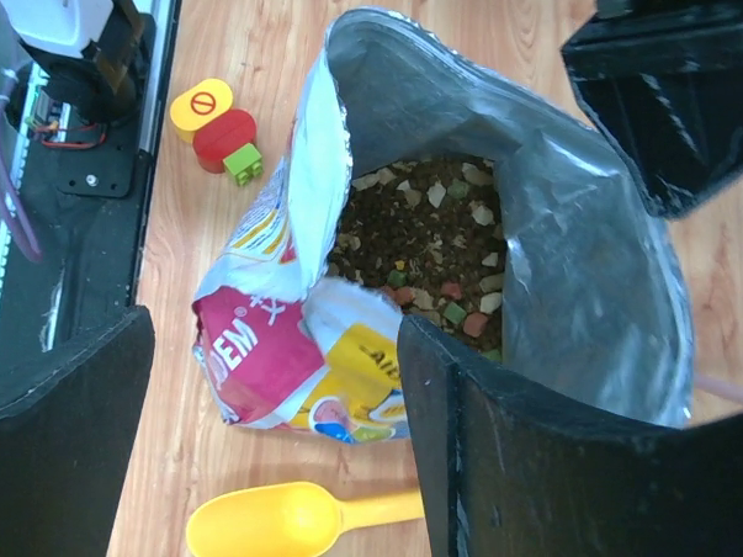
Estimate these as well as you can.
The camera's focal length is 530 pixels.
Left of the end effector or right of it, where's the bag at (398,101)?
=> right
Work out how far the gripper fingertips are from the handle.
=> 14.4 in
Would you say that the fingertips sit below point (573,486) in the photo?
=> no
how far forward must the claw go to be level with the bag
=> 6.5 in
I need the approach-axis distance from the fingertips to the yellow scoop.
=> 1.1 in
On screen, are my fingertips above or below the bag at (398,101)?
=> below
